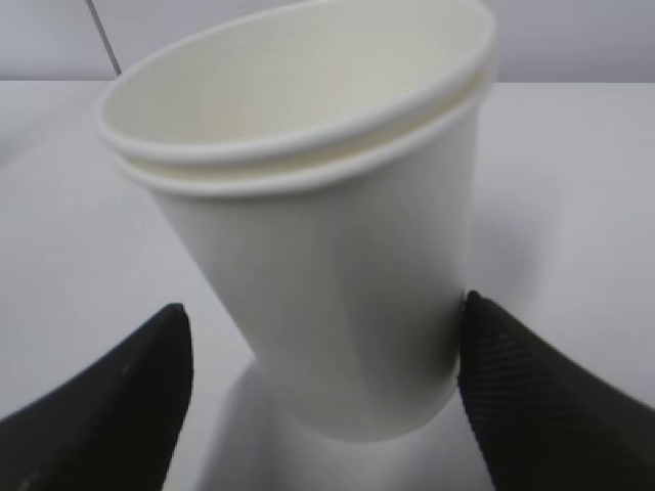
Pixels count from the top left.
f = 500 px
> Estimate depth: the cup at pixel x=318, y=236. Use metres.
The cup at pixel x=318, y=236 sits about 0.08 metres away.
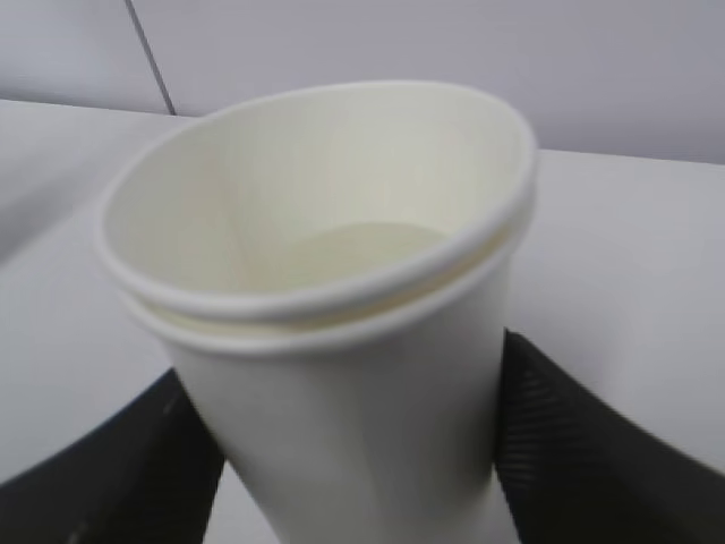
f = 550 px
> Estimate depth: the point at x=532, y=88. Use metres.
The point at x=532, y=88 sits about 0.29 metres away.
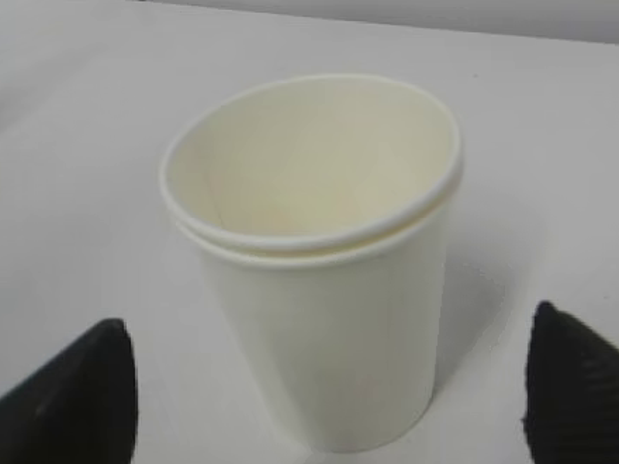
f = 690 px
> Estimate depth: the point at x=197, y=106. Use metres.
The point at x=197, y=106 sits about 0.38 metres away.
